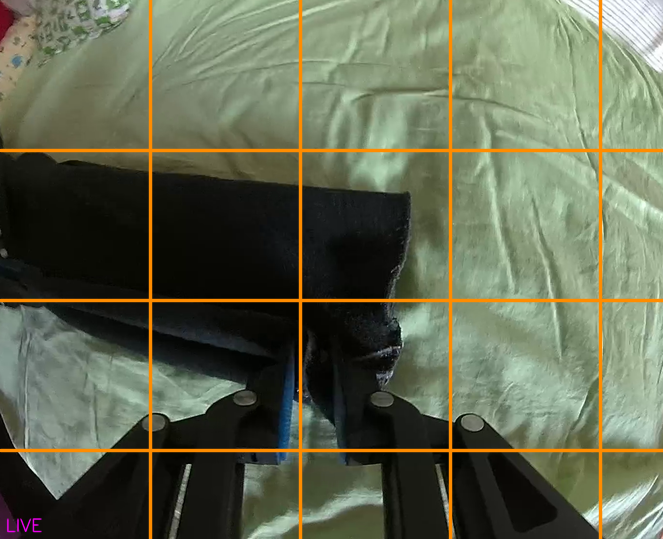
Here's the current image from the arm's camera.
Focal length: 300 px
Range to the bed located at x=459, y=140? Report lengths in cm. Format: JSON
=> {"value_cm": 14.3}
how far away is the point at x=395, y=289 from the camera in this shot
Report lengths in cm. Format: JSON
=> {"value_cm": 13.4}
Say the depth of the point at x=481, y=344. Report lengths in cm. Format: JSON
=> {"value_cm": 12.0}
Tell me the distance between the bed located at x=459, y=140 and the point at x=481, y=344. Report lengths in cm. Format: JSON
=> {"value_cm": 10.7}
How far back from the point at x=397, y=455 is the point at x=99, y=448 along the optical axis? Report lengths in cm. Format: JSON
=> {"value_cm": 6.7}
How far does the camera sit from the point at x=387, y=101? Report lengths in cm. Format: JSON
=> {"value_cm": 15.4}
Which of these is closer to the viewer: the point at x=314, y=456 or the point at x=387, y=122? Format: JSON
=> {"value": "point at x=314, y=456"}
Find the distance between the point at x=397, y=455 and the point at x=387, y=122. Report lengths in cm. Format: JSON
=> {"value_cm": 15.7}
